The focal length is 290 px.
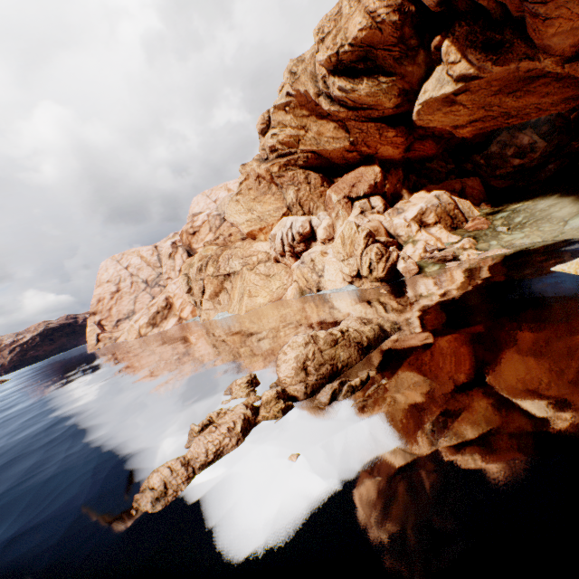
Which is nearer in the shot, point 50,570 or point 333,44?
point 50,570

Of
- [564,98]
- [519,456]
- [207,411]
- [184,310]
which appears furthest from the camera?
[184,310]

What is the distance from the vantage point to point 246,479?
10609mm

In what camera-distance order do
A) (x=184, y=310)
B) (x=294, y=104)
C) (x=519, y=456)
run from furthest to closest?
(x=184, y=310) → (x=294, y=104) → (x=519, y=456)

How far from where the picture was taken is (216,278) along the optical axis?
61188mm

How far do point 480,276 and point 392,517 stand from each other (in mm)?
22586

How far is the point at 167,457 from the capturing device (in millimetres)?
13875

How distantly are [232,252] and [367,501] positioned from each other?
5891cm

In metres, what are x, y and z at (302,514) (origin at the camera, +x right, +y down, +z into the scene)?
(0.38, 6.51, 8.38)

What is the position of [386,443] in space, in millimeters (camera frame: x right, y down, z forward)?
(3317, 5262, 9875)

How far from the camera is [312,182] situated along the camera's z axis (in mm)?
52031

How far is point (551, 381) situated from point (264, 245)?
56.4 m

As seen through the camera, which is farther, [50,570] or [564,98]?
[564,98]

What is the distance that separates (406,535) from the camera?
6.88 metres

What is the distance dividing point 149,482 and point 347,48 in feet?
129

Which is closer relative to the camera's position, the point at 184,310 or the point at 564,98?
the point at 564,98

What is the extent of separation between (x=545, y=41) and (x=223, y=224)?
227ft

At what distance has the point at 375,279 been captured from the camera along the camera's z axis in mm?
33656

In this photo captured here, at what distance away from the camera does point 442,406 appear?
10688 millimetres

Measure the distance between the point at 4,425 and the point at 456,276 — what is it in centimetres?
5027

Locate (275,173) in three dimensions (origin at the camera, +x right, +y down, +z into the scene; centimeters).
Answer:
(-262, -2170, 5403)

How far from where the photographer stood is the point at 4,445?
24.8 m

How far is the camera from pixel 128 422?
20.1 m
